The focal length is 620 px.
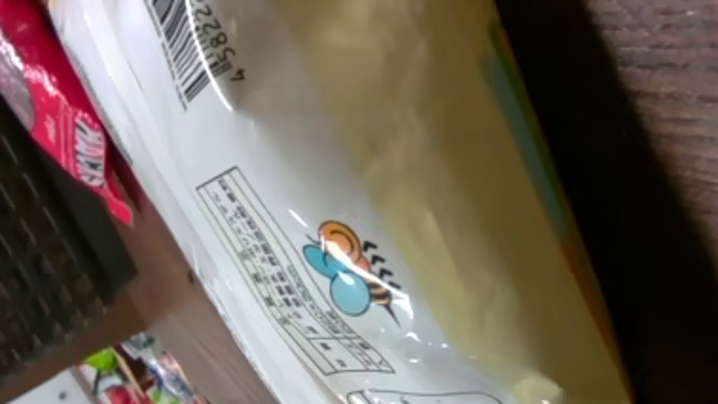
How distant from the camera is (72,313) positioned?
2.012ft

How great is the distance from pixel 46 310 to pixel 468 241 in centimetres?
62.3

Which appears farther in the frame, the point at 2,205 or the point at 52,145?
the point at 2,205

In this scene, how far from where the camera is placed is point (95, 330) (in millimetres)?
825

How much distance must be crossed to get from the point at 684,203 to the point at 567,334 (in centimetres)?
2.0

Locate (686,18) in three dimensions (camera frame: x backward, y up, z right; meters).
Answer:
(-0.061, 0.018, 0.032)

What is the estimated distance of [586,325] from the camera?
2.89 inches

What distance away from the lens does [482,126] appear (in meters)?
0.070

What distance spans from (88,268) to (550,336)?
2.038 ft

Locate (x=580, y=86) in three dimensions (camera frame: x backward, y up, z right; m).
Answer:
(-0.075, 0.014, 0.027)

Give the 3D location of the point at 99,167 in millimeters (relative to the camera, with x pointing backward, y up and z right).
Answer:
(-363, 19, -151)

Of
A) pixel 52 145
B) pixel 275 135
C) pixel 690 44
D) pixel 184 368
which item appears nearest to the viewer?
pixel 690 44

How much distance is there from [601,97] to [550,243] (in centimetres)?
1.8

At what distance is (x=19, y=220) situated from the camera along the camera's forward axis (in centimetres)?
57.5

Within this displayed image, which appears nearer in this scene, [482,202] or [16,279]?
[482,202]

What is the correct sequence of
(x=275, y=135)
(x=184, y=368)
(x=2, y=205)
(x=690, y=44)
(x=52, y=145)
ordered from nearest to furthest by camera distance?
(x=690, y=44), (x=275, y=135), (x=52, y=145), (x=2, y=205), (x=184, y=368)

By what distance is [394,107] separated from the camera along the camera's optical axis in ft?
0.233

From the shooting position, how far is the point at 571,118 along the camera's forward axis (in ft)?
0.259

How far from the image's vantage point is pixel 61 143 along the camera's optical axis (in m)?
0.369

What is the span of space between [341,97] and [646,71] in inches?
1.34

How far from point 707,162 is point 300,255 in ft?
0.189

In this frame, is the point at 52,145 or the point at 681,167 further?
the point at 52,145

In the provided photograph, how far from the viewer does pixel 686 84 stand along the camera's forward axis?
64mm
